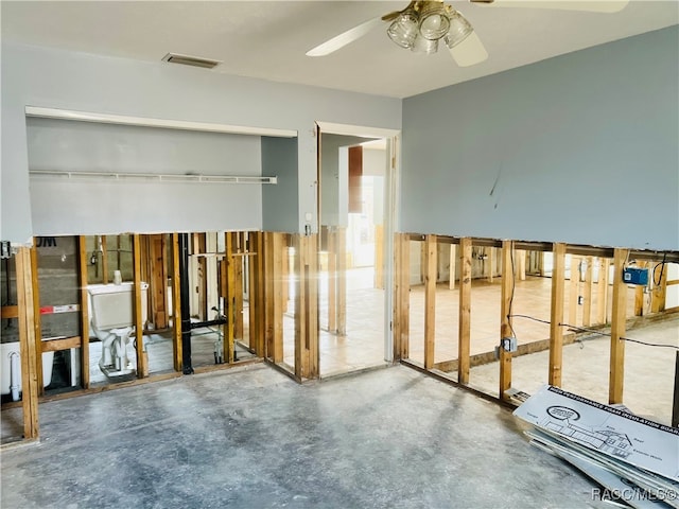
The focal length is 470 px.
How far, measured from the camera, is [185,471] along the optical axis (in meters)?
2.79

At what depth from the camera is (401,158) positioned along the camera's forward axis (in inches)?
183

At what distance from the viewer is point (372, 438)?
10.5 feet

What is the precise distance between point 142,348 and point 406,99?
3.36 metres

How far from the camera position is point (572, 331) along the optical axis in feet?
19.5

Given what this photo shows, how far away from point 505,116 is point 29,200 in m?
3.38

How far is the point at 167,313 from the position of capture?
5922 mm

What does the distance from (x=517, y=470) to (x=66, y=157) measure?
153 inches

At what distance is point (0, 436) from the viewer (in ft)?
10.4

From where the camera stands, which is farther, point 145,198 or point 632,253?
point 145,198

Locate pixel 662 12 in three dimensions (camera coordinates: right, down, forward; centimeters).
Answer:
(170, -128, 249)

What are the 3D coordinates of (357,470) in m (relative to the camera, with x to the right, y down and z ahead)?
(0.10, 1.28, 2.80)

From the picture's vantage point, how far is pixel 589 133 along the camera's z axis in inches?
123

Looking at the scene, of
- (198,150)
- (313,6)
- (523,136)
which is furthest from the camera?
(198,150)

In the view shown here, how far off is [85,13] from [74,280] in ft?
7.45

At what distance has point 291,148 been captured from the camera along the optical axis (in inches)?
166

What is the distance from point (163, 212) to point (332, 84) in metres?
1.85

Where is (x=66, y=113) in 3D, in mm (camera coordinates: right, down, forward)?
(-1842, -948, 3193)

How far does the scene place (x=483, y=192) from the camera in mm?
3842

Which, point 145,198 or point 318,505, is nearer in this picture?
point 318,505

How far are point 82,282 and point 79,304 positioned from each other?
0.20 metres

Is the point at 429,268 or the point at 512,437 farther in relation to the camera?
the point at 429,268

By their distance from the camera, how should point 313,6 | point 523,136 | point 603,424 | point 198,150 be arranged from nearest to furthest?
1. point 313,6
2. point 603,424
3. point 523,136
4. point 198,150
